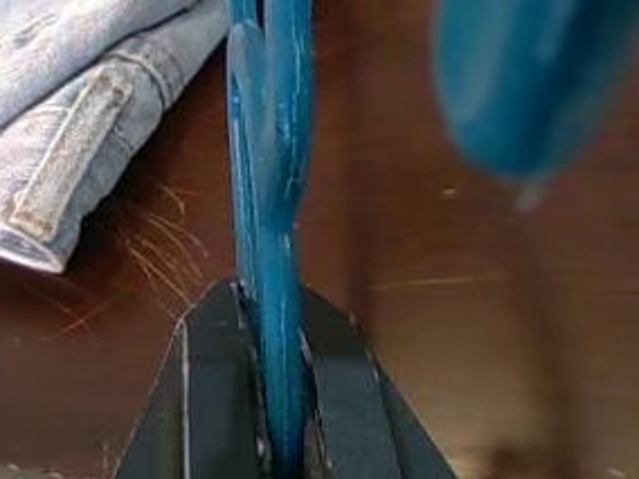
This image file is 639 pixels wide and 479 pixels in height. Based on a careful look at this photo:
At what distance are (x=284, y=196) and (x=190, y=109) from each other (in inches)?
7.27

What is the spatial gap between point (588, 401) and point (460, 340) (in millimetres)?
28

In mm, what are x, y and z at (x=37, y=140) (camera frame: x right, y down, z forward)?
(-80, -28, 245)

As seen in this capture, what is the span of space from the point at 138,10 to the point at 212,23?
0.028 meters

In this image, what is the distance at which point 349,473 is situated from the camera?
0.249ft

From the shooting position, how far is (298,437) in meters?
0.083

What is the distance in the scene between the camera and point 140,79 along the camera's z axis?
26.0cm

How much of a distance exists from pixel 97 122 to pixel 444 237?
0.337 ft

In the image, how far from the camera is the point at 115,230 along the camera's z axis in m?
0.251

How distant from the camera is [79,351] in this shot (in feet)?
0.760

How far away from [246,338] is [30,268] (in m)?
0.183

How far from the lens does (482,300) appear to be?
0.652ft

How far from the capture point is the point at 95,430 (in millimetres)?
216

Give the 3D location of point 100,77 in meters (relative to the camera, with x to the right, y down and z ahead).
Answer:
(-0.064, -0.047, 0.255)

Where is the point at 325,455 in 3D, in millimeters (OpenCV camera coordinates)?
(0, 18, 77)

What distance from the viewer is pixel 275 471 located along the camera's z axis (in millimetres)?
82

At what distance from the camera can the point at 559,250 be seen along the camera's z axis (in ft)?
0.649
